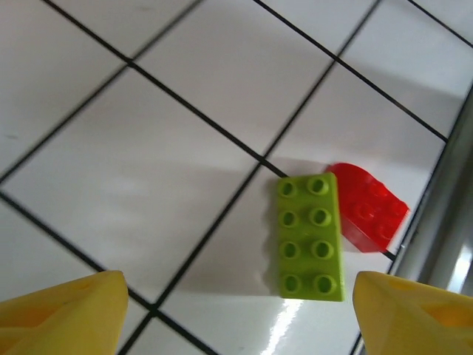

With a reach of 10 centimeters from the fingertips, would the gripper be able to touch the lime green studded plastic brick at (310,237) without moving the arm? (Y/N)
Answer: Y
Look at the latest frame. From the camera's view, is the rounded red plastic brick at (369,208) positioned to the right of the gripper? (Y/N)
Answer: Y
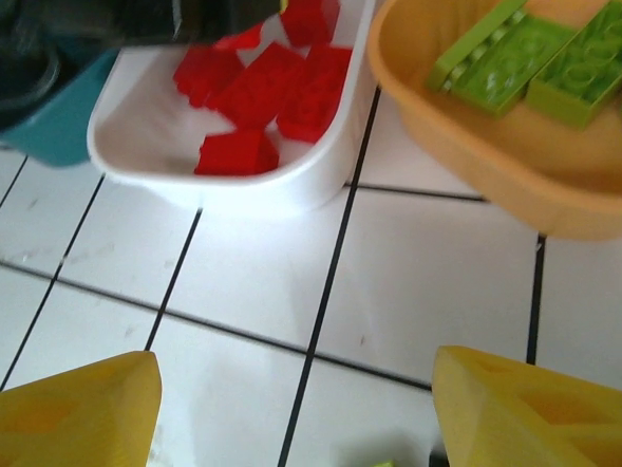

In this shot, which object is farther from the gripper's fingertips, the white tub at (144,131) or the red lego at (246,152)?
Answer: the white tub
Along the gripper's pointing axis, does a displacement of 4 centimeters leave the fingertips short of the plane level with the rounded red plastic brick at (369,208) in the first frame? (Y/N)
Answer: Y
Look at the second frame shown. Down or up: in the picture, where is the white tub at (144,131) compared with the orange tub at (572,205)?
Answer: up
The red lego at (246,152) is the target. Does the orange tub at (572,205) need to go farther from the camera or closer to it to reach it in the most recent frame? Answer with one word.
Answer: farther
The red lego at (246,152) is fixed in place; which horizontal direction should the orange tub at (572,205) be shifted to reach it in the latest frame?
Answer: left
